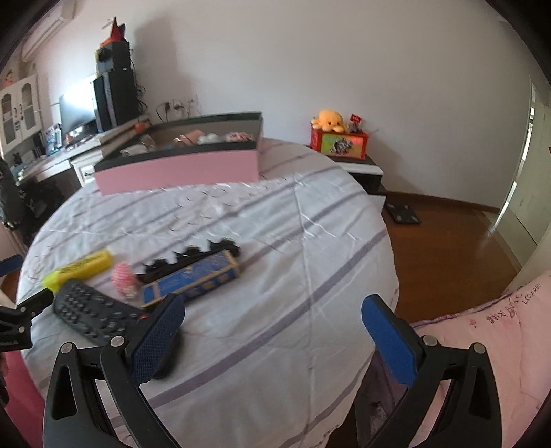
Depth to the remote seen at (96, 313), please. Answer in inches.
4.5 inches
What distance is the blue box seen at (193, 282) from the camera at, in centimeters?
14.3 centimeters
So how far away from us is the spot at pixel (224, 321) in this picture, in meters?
0.132 meters
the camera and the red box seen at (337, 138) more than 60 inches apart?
nope
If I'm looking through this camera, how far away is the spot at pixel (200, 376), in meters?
0.101 meters
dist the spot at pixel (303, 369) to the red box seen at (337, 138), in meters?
1.216 meters
